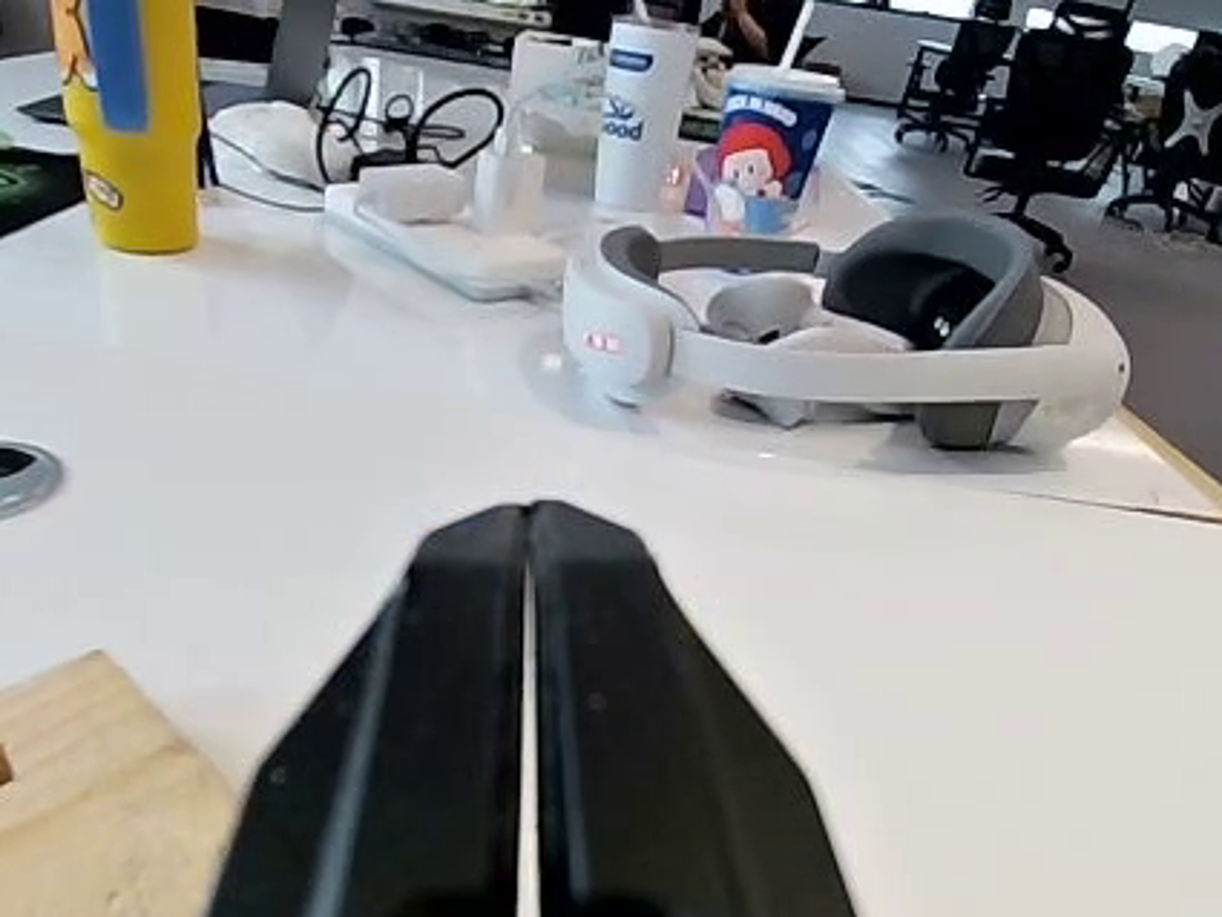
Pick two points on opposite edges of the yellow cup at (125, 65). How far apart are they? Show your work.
Physical size: about 8.1 cm
Edge pixels: (61, 71), (196, 60)
Size in the image = sqrt((196 - 61)^2 + (71 - 60)^2) = 135 px
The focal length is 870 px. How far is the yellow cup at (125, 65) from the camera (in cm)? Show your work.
Distance = focal length * physical size / size in the image = 870 * 8.1 / 135 = 52.2 cm
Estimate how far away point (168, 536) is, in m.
0.324
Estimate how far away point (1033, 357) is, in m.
0.418
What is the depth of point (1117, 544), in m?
0.400
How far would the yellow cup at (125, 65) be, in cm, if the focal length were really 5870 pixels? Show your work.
Distance = focal length * physical size / size in the image = 5870 * 8.1 / 135 = 352.2 cm
